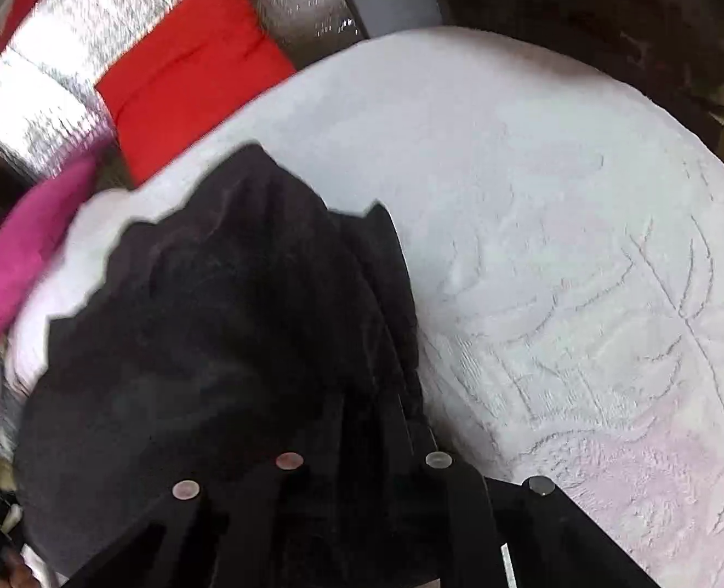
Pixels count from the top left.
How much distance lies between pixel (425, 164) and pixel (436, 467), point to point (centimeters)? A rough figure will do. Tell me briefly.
The distance of pixel (425, 164) from pixel (436, 467) is about 20 cm.

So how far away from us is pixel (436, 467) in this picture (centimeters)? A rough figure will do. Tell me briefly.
The distance from the camera to pixel (436, 467) is 7 cm.

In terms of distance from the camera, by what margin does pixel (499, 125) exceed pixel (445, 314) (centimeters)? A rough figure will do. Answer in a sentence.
Along the optical axis, pixel (499, 125) lies beyond pixel (445, 314) by 5 cm.

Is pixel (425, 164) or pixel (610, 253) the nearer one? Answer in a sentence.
When pixel (425, 164) and pixel (610, 253) are compared by distance to the camera, the closer is pixel (610, 253).

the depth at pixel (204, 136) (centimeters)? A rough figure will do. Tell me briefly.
The distance from the camera to pixel (204, 136) is 50 cm.

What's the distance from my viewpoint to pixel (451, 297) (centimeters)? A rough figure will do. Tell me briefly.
The camera sees pixel (451, 297) at a depth of 17 cm.

